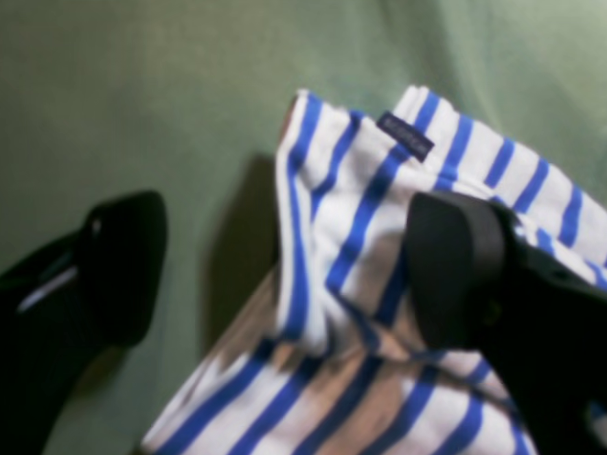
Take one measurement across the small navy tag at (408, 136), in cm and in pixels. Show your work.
Physical span ≈ 1.9 cm
Edge pixels: (381, 115), (428, 153)
Apparent span = √((428 − 381)² + (153 − 115)²) = 60 px
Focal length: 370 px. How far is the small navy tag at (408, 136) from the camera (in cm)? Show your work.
Depth = focal length × physical span ÷ apparent span = 370 × 1.9 ÷ 60 = 11.7 cm
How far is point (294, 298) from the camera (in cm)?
9.8
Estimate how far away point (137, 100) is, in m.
0.145
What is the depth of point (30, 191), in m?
0.128
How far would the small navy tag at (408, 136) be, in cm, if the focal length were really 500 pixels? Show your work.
Depth = focal length × physical span ÷ apparent span = 500 × 1.9 ÷ 60 = 15.8 cm
